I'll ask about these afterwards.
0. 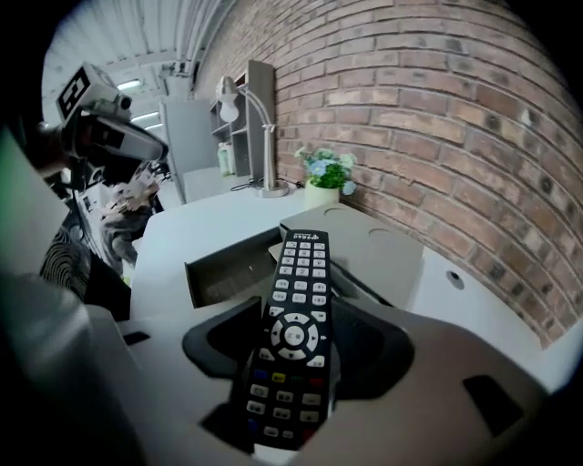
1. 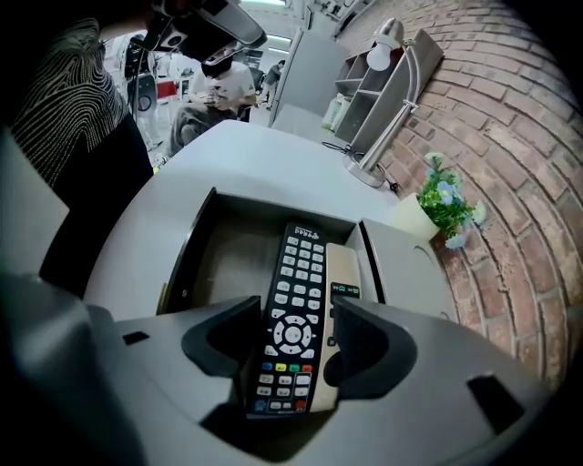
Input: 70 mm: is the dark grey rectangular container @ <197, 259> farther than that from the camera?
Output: yep
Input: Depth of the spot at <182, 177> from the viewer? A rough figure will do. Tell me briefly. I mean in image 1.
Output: The spot at <182, 177> is at a depth of 173 mm.
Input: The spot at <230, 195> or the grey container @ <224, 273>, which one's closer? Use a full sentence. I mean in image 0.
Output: Between the grey container @ <224, 273> and the spot at <230, 195>, the one more in the foreground is the grey container @ <224, 273>.
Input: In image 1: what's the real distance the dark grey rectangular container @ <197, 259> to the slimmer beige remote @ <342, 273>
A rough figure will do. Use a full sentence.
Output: The estimated distance from the slimmer beige remote @ <342, 273> to the dark grey rectangular container @ <197, 259> is 143 mm.
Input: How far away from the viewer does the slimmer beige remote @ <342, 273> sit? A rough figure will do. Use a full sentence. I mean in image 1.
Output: Seen from the camera, the slimmer beige remote @ <342, 273> lies at a depth of 137 mm.
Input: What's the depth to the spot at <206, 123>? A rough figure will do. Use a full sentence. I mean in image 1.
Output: The distance between the lens and the spot at <206, 123> is 743 mm.
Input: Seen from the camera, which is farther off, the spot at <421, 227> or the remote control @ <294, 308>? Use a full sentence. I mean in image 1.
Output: From the camera's viewpoint, the farther of the spot at <421, 227> and the remote control @ <294, 308> is the spot at <421, 227>.
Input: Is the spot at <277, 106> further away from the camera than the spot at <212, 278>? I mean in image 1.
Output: yep
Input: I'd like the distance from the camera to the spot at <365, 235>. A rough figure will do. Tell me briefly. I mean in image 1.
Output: The spot at <365, 235> sits 158 mm from the camera.
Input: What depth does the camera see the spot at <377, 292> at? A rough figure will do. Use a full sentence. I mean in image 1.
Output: The photo places the spot at <377, 292> at a depth of 120 mm.
